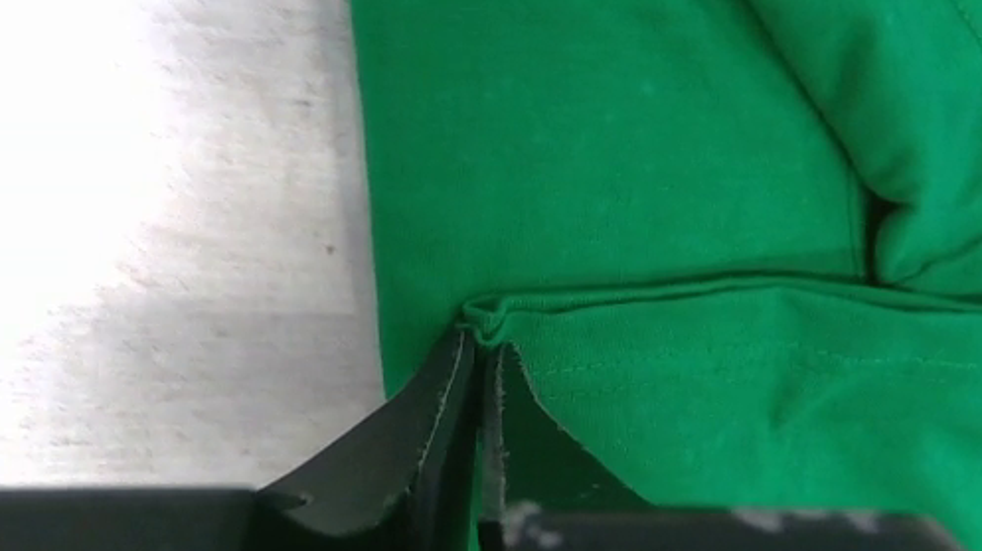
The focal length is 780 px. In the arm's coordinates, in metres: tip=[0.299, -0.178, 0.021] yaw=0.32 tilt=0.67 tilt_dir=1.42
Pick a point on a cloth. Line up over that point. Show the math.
Cloth: at (708, 143)
Spot straight below the gripper: (469, 344)
Offset right in the image ≈ 0.051 m
Offset up in the image ≈ 0.039 m
Image right, in the arm's axes = (cos(yaw), sin(yaw)) = (cos(0.32), sin(0.32)) = (0.949, 0.315)
Image up, in the arm's axes = (-sin(yaw), cos(yaw)) = (-0.315, 0.949)
Move = offset right * image right + offset up * image up = 0.051 * (0.949, 0.315) + 0.039 * (-0.315, 0.949) = (0.036, 0.053) m
New position = tip + move = (0.299, -0.178) + (0.036, 0.053) = (0.335, -0.125) m
Length of the move = sqrt(0.036^2 + 0.053^2) = 0.064 m
Lined up before the move (within 0.02 m)? 0.064 >= 0.02, so no
